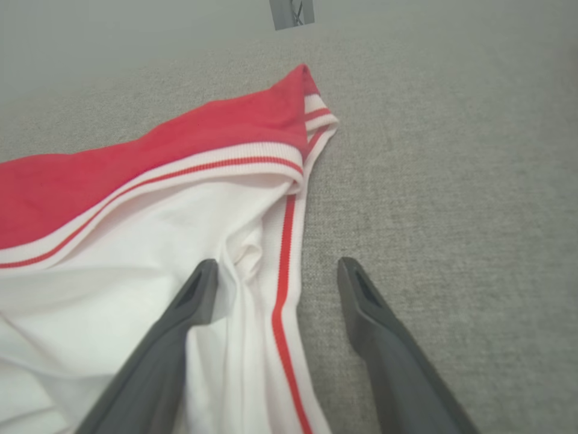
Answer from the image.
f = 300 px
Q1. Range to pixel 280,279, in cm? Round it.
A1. 10cm

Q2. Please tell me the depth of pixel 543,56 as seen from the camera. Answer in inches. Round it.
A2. 6in

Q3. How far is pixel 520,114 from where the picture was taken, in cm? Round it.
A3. 13cm

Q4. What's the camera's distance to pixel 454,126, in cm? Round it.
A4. 13cm

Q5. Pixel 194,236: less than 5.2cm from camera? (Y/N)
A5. N

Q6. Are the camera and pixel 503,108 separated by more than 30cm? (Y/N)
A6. N

